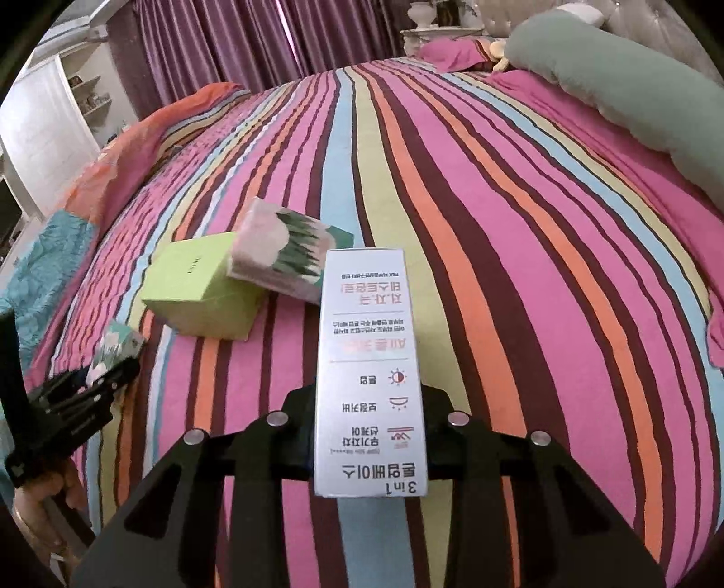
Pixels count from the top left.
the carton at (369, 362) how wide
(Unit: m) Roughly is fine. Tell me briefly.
About 0.03 m.

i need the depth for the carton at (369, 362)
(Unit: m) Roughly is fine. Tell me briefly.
Roughly 0.08 m.

